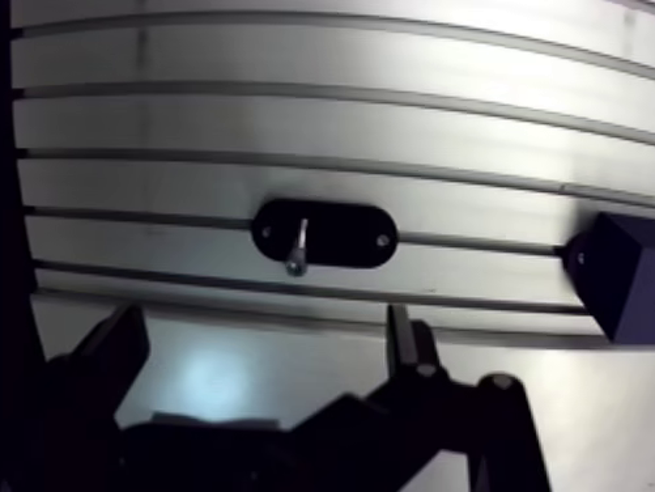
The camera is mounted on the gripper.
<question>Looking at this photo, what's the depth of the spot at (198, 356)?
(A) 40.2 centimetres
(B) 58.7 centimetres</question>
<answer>A</answer>
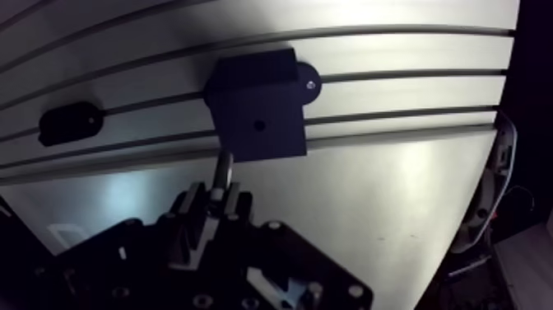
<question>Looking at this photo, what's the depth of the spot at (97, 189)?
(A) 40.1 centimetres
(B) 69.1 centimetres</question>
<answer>A</answer>
